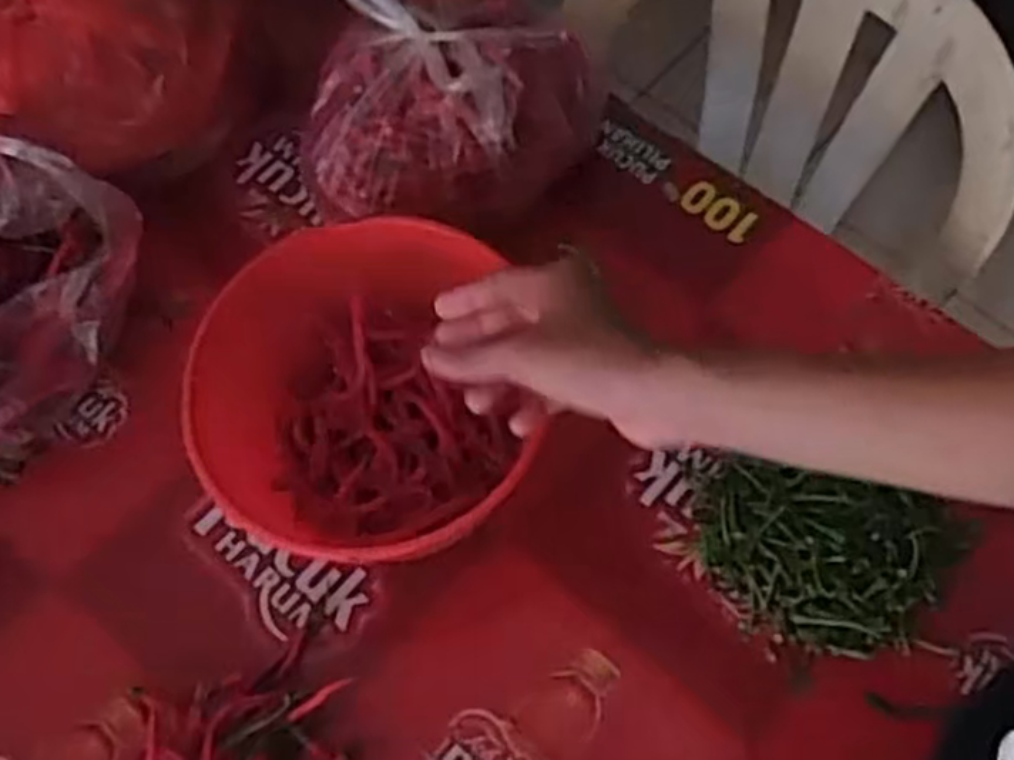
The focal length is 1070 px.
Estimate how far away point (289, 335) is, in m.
0.67
